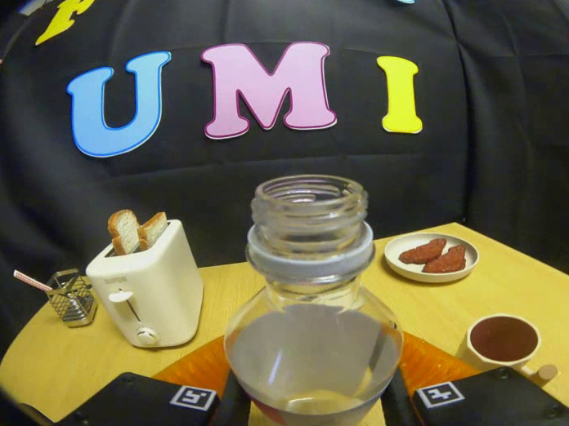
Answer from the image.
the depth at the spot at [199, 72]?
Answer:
roughly 24 inches
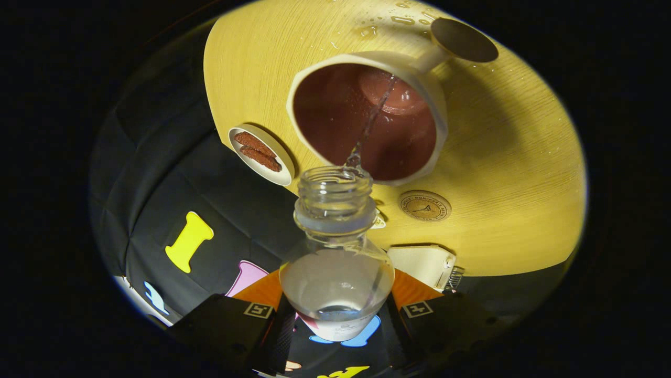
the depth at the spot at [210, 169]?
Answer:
roughly 24 inches
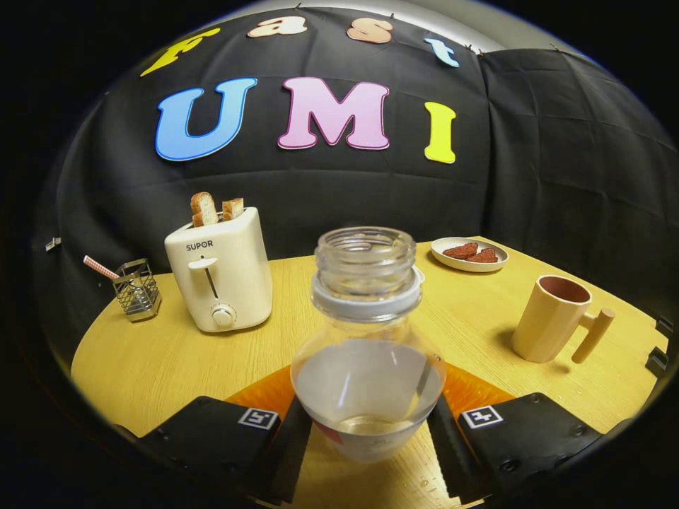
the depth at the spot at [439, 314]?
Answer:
roughly 12 inches
